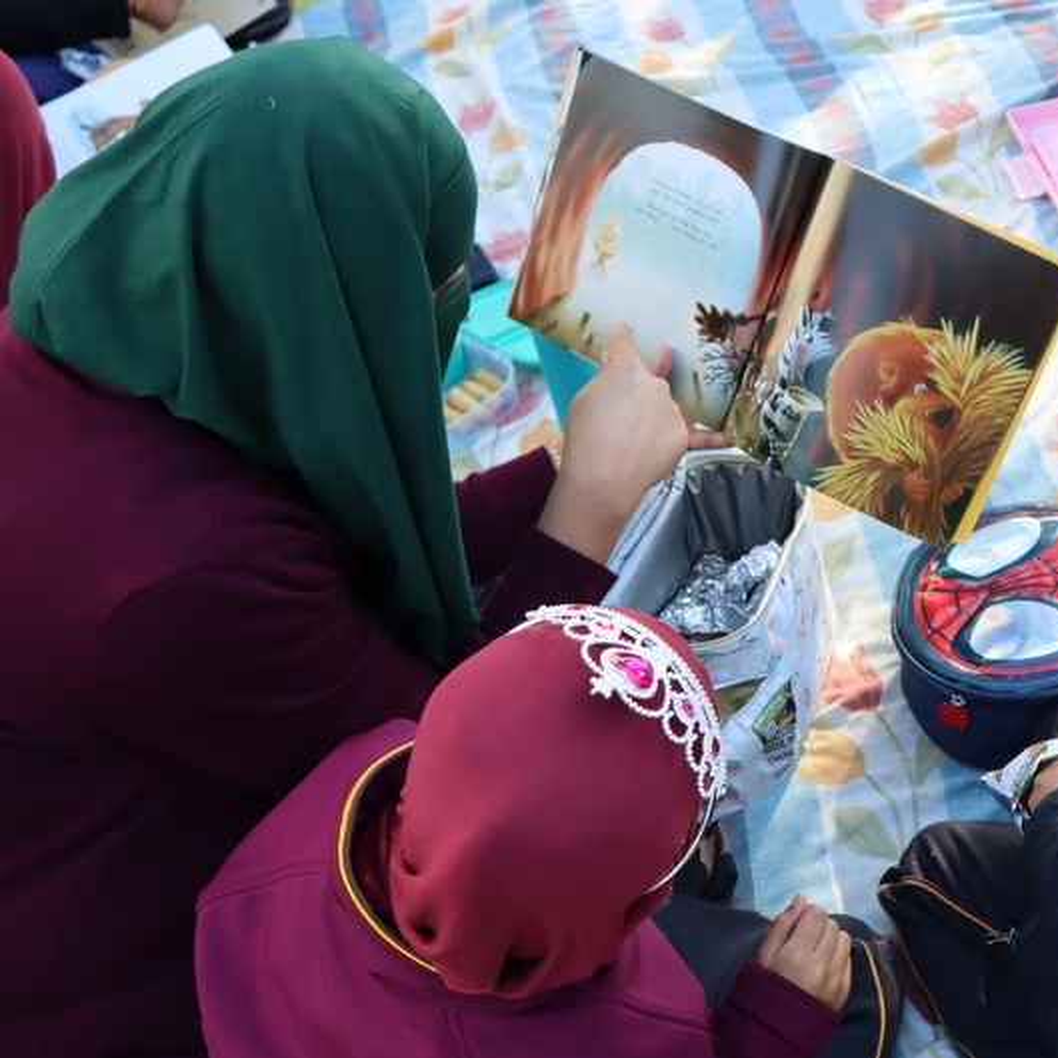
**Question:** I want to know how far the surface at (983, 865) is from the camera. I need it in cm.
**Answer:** 160 centimeters

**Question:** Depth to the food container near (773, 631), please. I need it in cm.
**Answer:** 164 centimeters

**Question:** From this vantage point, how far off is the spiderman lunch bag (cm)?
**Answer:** 170 centimeters

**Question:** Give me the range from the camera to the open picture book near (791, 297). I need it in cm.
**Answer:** 160 centimeters

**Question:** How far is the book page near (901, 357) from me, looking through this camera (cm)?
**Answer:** 160 centimeters

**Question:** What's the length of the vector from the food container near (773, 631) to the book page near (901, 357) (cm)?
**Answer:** 23 centimeters

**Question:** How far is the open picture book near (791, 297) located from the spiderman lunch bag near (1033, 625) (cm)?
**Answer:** 33 centimeters

